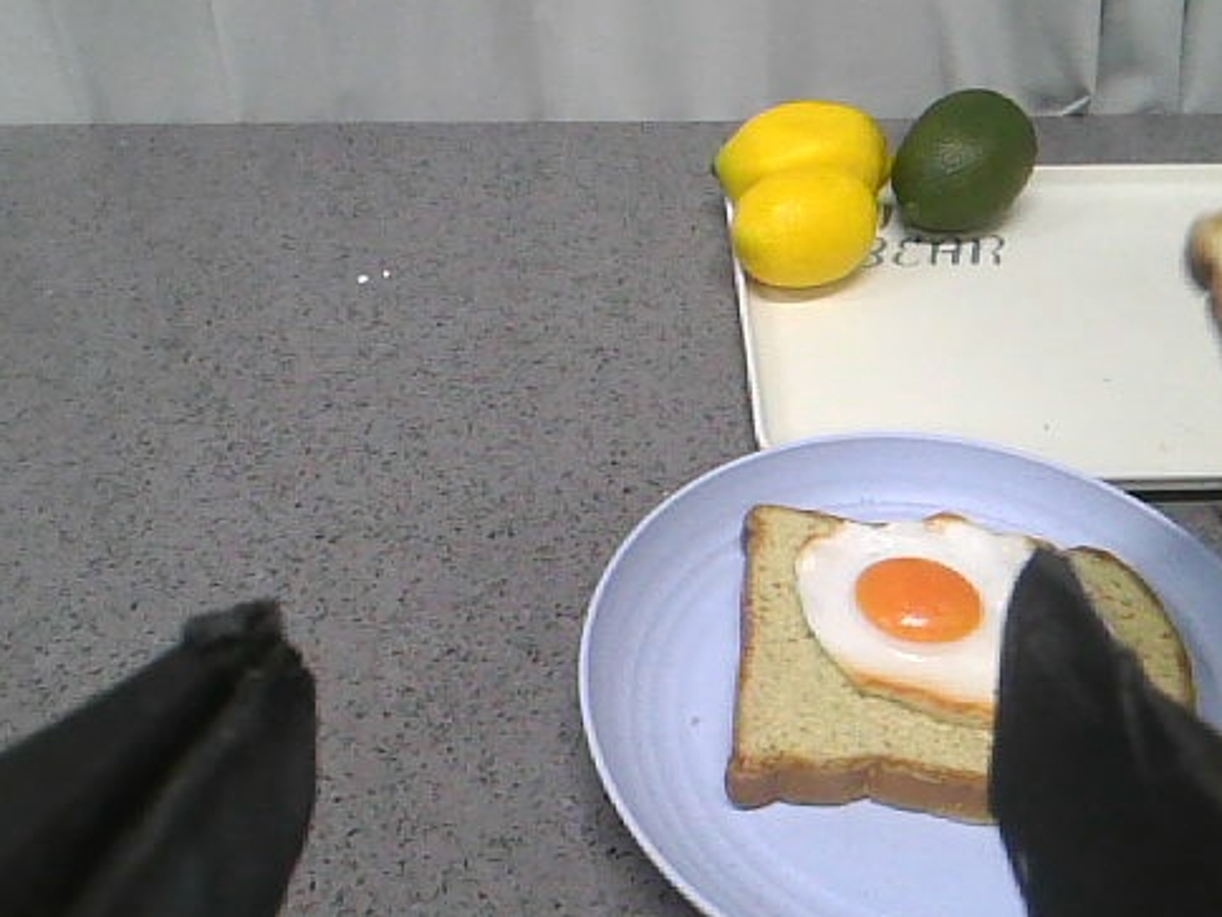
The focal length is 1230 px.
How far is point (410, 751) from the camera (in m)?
0.395
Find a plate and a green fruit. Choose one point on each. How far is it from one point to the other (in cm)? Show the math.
Plate: at (889, 908), depth ≈ 35.2 cm
Green fruit: at (963, 165), depth ≈ 61.4 cm
Offset across the image ≈ 27.7 cm
Depth offset = 61.4 - 35.2 = 26.2 cm
Distance = sqrt(offset across the image^2 + depth offset^2) = sqrt(27.7^2 + 26.2^2) = 38.1 cm
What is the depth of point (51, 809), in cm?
7.3
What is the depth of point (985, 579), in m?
0.410
